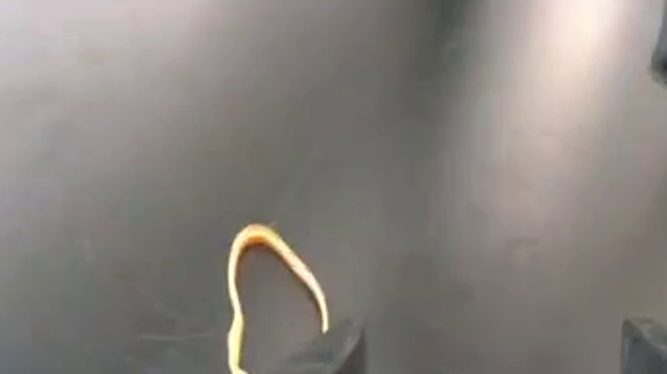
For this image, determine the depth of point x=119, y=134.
11.3 in.
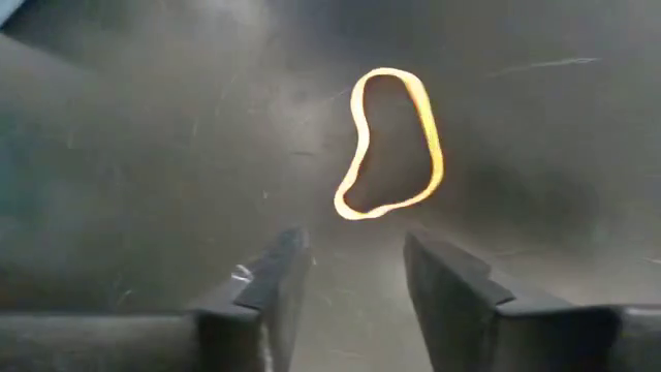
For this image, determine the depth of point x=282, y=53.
6.5 in.
